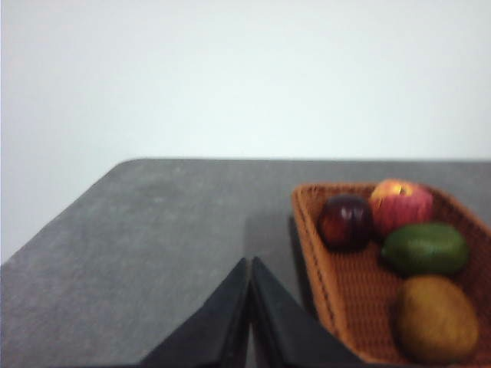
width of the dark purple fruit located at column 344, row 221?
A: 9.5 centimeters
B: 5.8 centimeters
B
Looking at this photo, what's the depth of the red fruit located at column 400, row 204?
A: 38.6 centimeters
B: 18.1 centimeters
A
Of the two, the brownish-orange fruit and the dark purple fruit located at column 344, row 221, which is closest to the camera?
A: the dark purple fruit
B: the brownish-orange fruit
B
